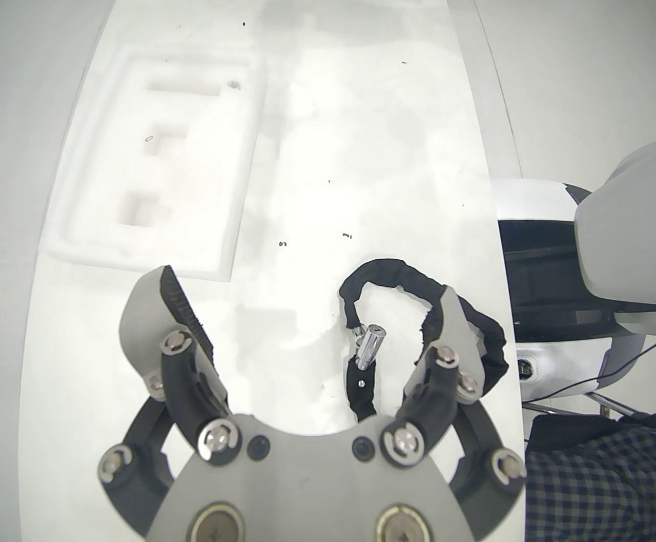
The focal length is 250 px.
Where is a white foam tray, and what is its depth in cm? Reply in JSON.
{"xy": [151, 189], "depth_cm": 27.6}
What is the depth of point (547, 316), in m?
0.584
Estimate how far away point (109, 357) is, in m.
0.264
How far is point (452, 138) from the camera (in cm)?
34.9
